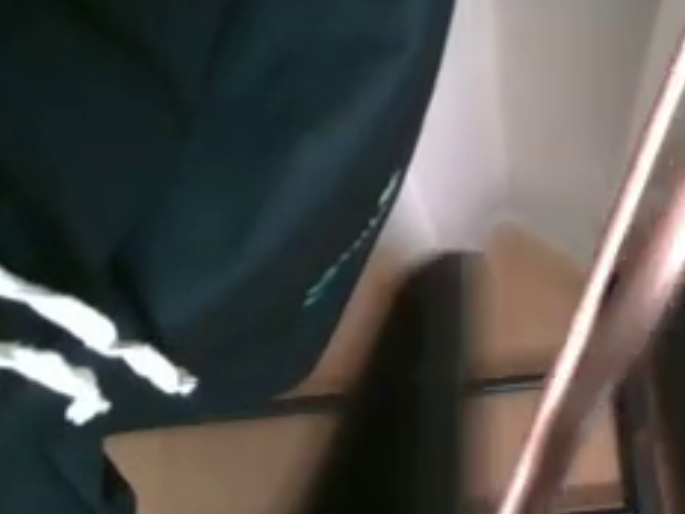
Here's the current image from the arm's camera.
Is the spot at (532, 246) farther from the camera than the spot at (287, 158), or is it the other way around? That's the spot at (532, 246).
Can you tell how far the spot at (273, 7) is from the camera? It's about 36.8 centimetres away.
At what distance from the camera does the spot at (609, 60) appear? It's about 77.3 centimetres away.
Estimate how far from the lens the spot at (358, 131) is. Depth: 40.8 centimetres.
